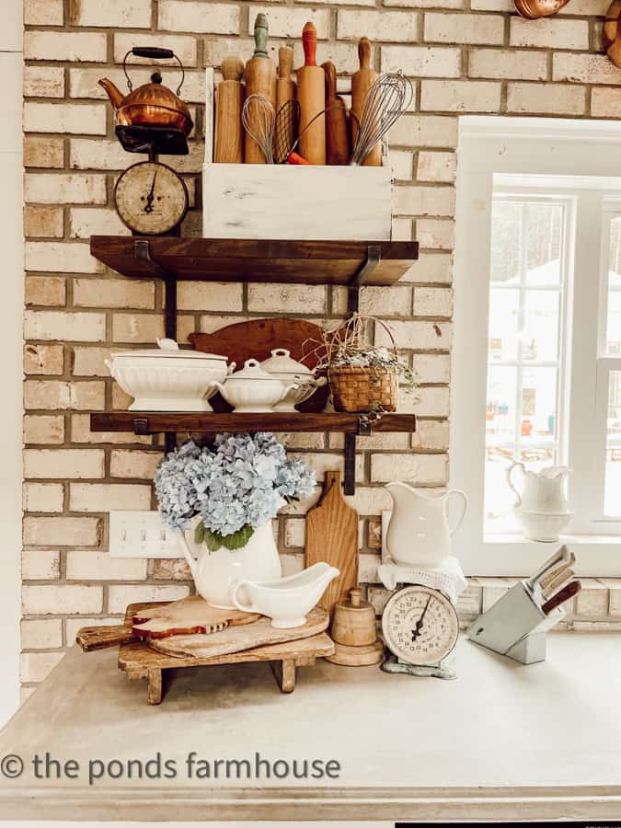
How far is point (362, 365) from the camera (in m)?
1.285
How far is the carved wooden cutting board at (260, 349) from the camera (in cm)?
152.6
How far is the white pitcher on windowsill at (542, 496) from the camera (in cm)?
166.2
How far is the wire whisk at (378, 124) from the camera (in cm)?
129.8
